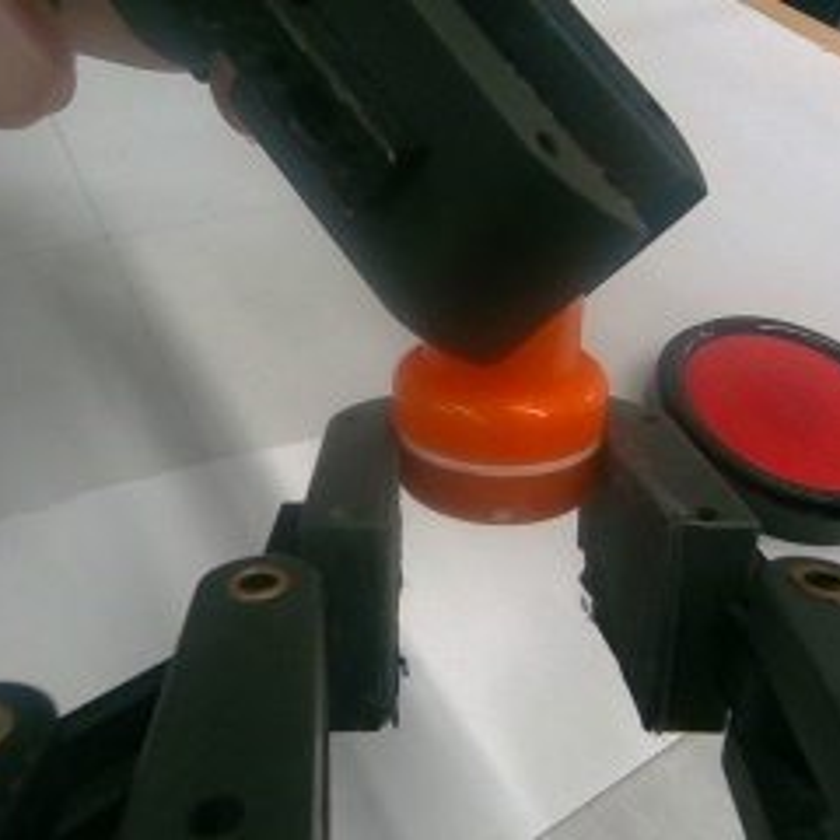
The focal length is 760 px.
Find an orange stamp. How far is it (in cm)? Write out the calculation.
Pixel: (502, 428)
Edge pixels: (400, 453), (607, 398)
Size in pixels = √((607 - 400)² + (453 - 398)²) = 214 px
Real size ≈ 2.2 cm
Distance = focal length × real size / size in pixels = 760 × 2.2 / 214 = 7.8 cm
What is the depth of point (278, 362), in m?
0.199
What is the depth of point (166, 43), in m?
0.073
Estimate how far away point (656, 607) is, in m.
0.073
